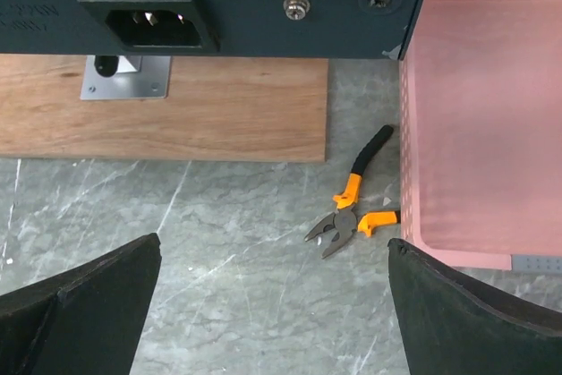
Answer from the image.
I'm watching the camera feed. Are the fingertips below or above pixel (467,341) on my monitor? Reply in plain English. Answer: In the shot, the fingertips are above pixel (467,341).
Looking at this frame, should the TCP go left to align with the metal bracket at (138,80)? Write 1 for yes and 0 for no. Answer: 1
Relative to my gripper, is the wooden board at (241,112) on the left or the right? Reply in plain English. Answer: Relative to the end effector, the wooden board falls on the left.
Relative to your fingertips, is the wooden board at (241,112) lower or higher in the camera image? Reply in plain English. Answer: The wooden board at (241,112) is higher in the camera image.
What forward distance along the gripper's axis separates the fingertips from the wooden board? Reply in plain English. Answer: The axial distance from the jaws to the wooden board is 9.4 inches.
